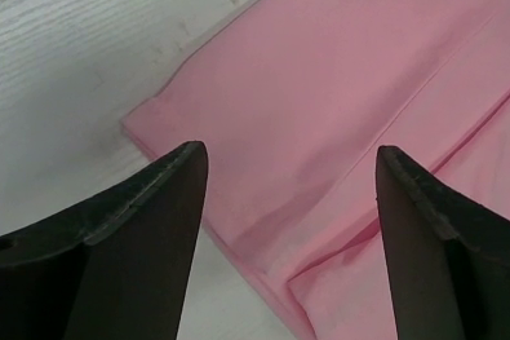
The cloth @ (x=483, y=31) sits 335 millimetres from the camera.
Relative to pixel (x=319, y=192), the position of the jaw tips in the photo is higher.
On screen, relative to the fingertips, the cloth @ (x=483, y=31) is higher.
